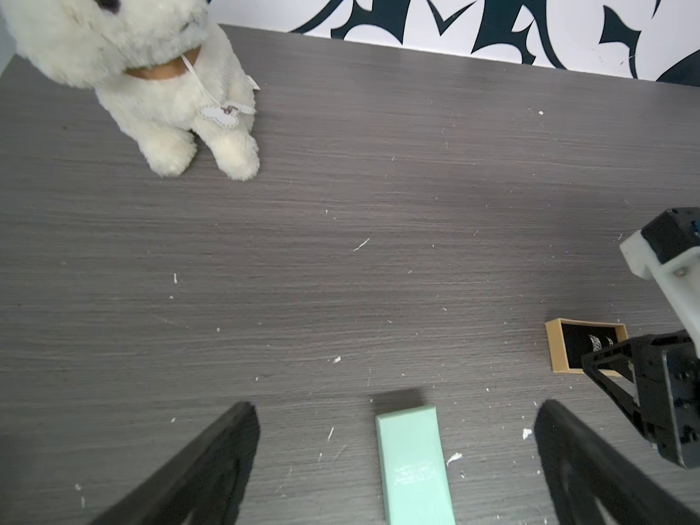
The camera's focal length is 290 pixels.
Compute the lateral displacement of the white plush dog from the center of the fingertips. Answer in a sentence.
In the left-right direction, the white plush dog is displaced from the claw by 7.8 inches to the left.
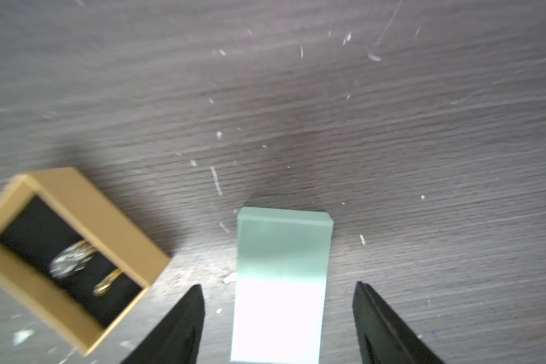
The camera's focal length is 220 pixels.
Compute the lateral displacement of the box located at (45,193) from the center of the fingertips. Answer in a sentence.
In the left-right direction, the box located at (45,193) is displaced from the claw by 4.6 inches to the left.
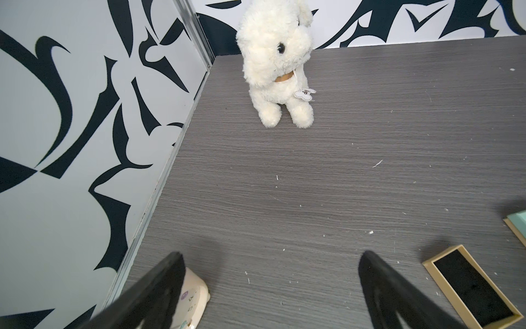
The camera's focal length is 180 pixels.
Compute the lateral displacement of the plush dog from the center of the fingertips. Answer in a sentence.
In the left-right direction, the plush dog is displaced from the claw by 0.3 inches to the right.
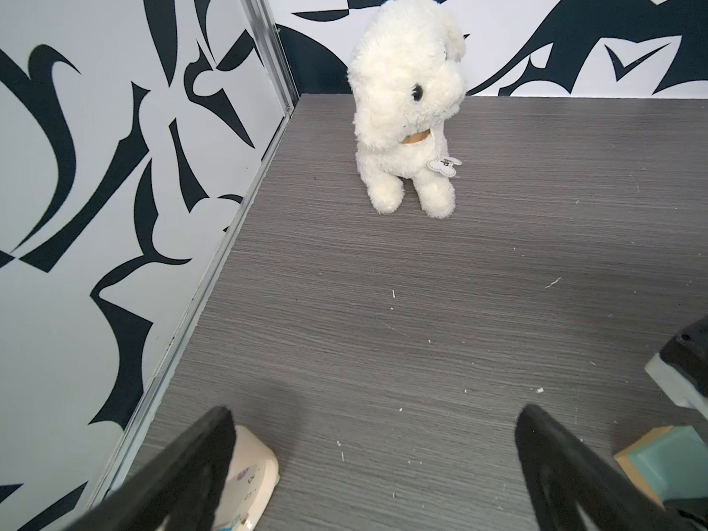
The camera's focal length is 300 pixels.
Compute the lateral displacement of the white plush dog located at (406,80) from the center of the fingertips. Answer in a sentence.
In the left-right direction, the white plush dog is displaced from the claw by 1.3 inches to the right.
